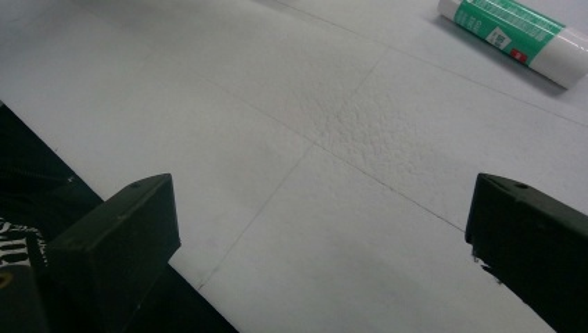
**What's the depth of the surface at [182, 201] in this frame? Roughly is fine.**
19 centimetres, roughly.

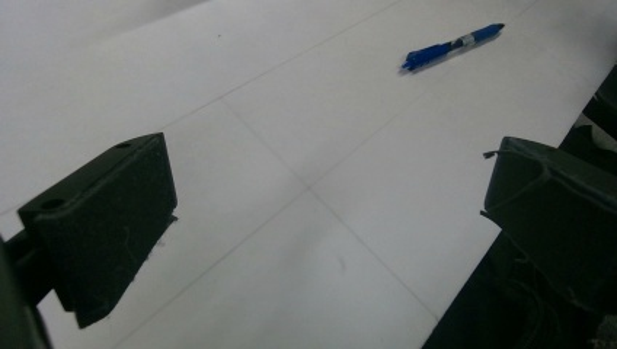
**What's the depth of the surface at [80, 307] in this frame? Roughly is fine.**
6 centimetres, roughly.

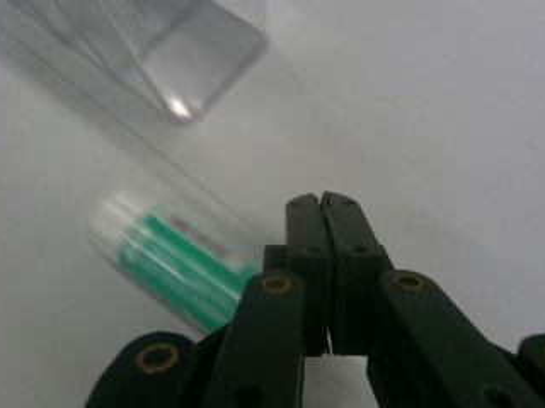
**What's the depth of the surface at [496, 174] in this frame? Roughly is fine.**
14 centimetres, roughly.

